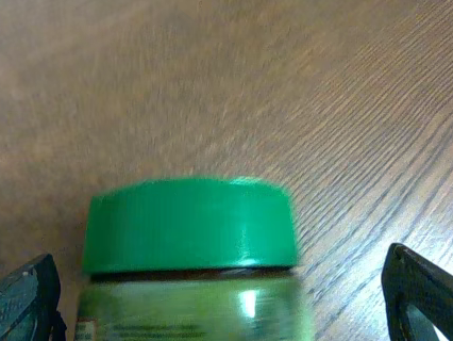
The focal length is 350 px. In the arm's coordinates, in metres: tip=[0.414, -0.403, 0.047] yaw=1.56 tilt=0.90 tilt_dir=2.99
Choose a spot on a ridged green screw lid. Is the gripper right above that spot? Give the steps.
Ridged green screw lid: pixel (205, 239)
Where the gripper would land: (208, 272)
Error right in the picture ≈ -0.004 m
Error up in the picture ≈ 0.005 m
Picture right, in the arm's axes = (cos(yaw), sin(yaw)) = (cos(1.56), sin(1.56)) = (0.011, 1.000)
Picture up, in the arm's axes = (-sin(yaw), cos(yaw)) = (-1.000, 0.011)
Move = error right × picture right + error up × picture up = -0.004 × (0.011, 1.000) + 0.005 × (-1.000, 0.011) = (-0.005, -0.004) m
Goal = tip + move = (0.414, -0.403) + (-0.005, -0.004) = (0.409, -0.407) m
Length of the move = √((-0.005)² + (-0.004)²) = 0.006 m
Lined up (within 0.02 m)? 0.006 < 0.02, so yes
